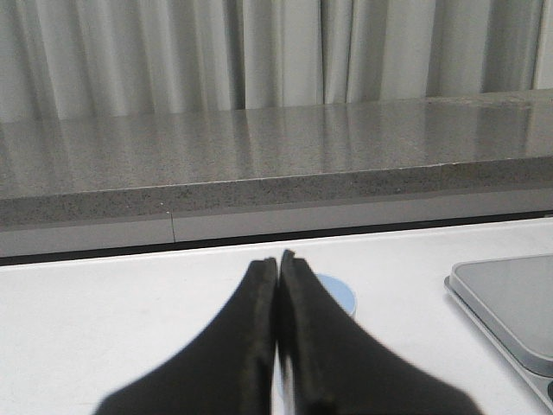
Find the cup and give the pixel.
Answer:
(339, 295)

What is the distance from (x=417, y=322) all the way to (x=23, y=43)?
1.115 metres

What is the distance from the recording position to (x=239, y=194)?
56.3 cm

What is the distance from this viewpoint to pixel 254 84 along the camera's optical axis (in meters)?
1.146

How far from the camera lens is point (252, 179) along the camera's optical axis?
0.560 metres

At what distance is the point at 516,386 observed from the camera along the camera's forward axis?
0.333 metres

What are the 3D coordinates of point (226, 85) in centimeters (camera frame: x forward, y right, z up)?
(113.1, -13.4, 27.5)

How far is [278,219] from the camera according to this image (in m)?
0.590

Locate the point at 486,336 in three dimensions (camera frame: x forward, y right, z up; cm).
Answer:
(37.1, 18.2, -12.9)

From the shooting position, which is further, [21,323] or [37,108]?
[37,108]

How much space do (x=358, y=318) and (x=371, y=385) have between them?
0.385 metres

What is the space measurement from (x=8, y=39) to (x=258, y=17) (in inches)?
24.06

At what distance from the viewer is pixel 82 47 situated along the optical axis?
1081mm

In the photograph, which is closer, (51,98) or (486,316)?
(486,316)

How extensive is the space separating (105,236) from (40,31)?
2.423ft

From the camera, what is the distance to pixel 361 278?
49.3 cm

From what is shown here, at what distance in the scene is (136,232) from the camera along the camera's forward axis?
22.49 inches

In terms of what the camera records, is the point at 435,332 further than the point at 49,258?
No
